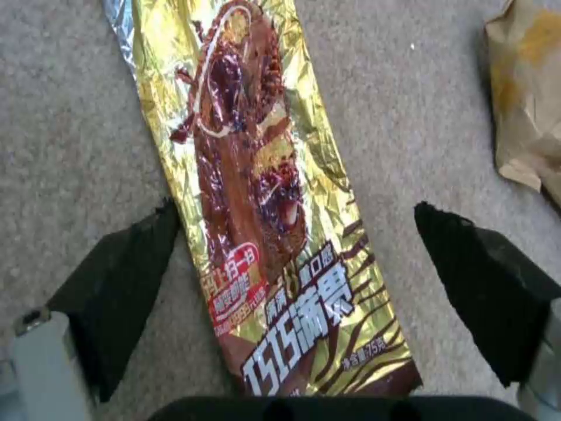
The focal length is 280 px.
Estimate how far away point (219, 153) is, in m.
0.116
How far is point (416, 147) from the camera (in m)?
0.177
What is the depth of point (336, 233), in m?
0.125
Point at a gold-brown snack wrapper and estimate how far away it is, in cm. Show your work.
Pixel: (304, 322)
Edge pixels: (183, 221), (343, 167)
Size in pixels = √((343 - 183)² + (221 - 167)²) = 169 px
Real size ≈ 7.0 cm
Distance = focal length × real size / size in pixels = 280 × 7.0 / 169 = 11.6 cm
